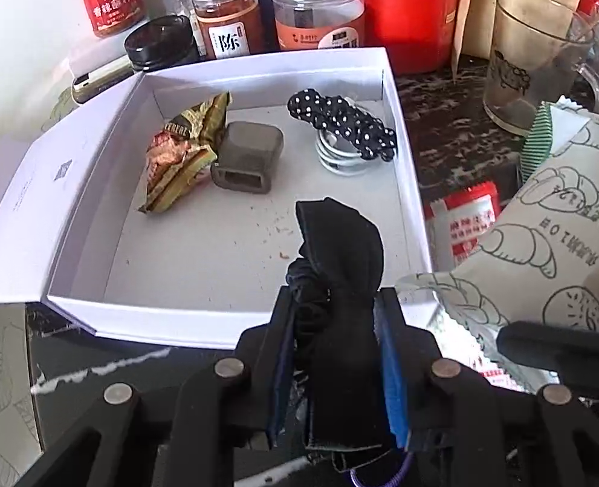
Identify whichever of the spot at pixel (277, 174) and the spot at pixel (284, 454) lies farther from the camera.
Between the spot at pixel (277, 174) and the spot at pixel (284, 454), the one lying at greater depth is the spot at pixel (277, 174).
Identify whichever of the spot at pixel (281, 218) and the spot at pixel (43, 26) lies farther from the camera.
Between the spot at pixel (281, 218) and the spot at pixel (43, 26), the one lying at greater depth is the spot at pixel (43, 26).
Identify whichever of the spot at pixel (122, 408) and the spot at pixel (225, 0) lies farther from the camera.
Between the spot at pixel (122, 408) and the spot at pixel (225, 0), the one lying at greater depth is the spot at pixel (225, 0).
